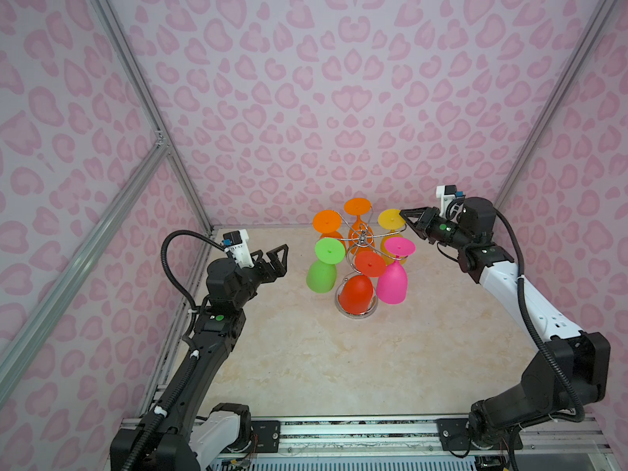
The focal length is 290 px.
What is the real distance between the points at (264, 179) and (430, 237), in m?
0.659
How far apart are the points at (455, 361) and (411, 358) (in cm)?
12.9
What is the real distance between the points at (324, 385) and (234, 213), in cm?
76.0
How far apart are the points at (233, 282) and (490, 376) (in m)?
0.768
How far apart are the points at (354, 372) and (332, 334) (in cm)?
13.1
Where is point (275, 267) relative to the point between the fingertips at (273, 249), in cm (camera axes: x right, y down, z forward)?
2.1, 4.4, -8.3
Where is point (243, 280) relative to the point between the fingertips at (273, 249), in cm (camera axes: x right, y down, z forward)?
-4.2, 7.0, -12.0
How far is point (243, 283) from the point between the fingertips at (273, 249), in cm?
15.2
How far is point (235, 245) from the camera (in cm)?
65.5
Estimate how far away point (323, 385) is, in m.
0.835
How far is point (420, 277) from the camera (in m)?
1.071
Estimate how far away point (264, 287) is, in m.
1.035
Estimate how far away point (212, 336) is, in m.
0.541
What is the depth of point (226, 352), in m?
0.549
